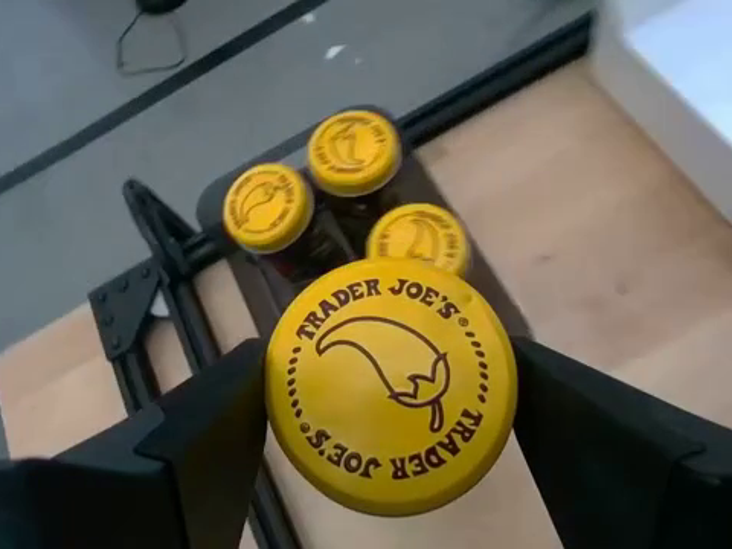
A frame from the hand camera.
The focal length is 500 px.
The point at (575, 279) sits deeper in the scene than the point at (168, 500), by 28.0cm.
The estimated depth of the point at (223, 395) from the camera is 7.6cm.
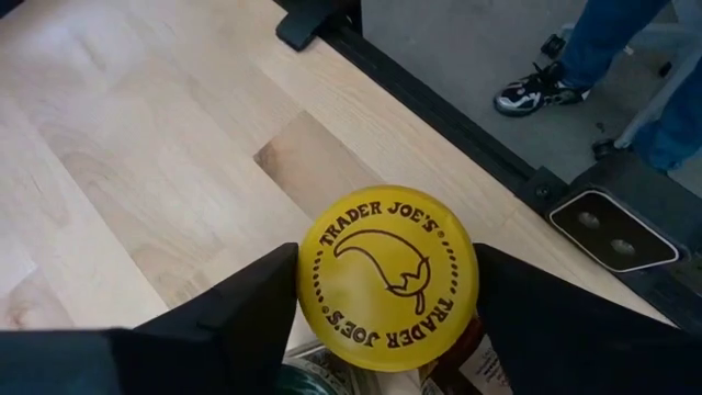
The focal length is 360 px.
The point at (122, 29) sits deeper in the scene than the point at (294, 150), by 4.6cm.
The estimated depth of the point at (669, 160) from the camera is 87.0cm.
